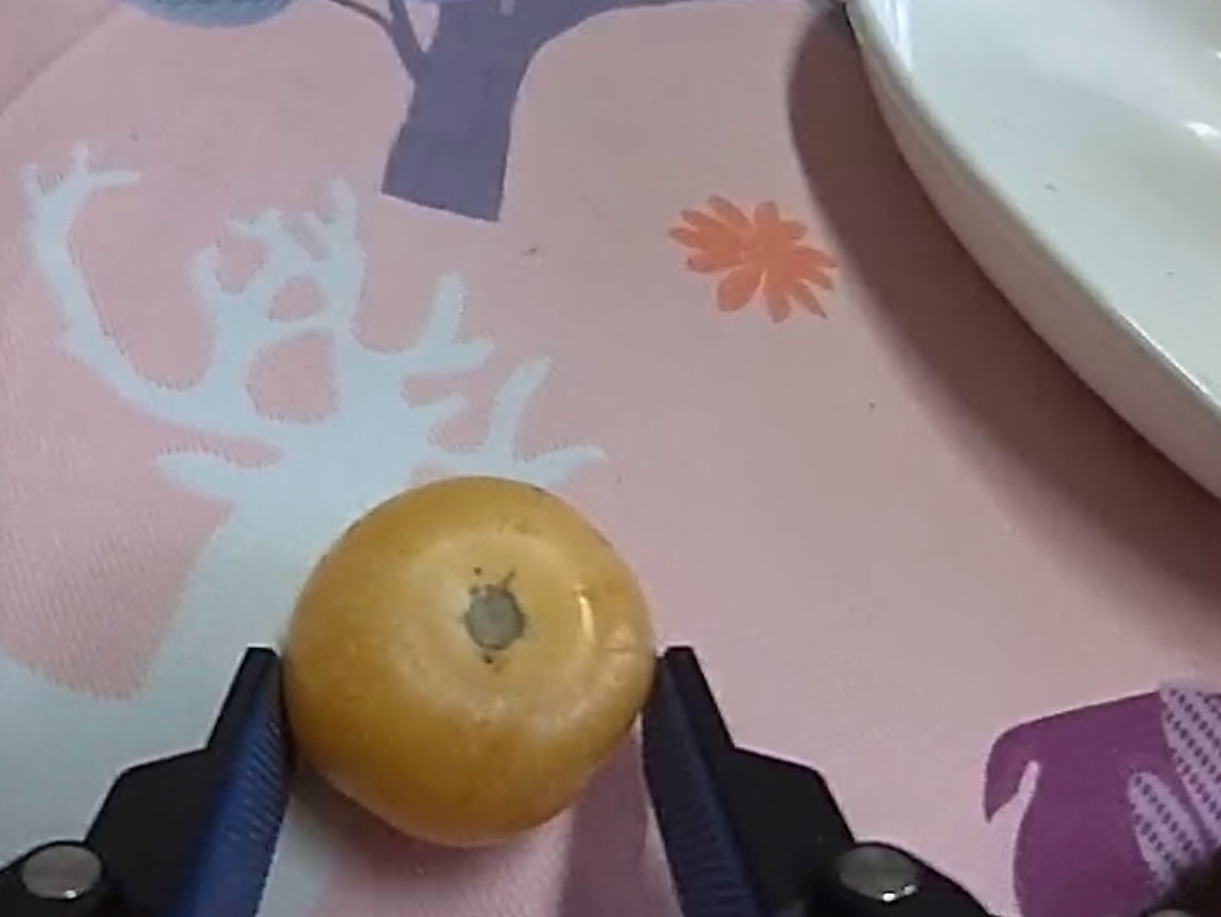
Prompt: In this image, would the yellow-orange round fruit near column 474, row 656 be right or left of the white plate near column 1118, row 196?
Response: Left.

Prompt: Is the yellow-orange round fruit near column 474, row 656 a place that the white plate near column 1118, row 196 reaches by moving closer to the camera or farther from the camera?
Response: Closer.

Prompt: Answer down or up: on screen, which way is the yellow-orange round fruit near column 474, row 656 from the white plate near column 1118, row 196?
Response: Down.

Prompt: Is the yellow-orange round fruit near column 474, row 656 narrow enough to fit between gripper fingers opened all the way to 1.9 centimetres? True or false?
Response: False.

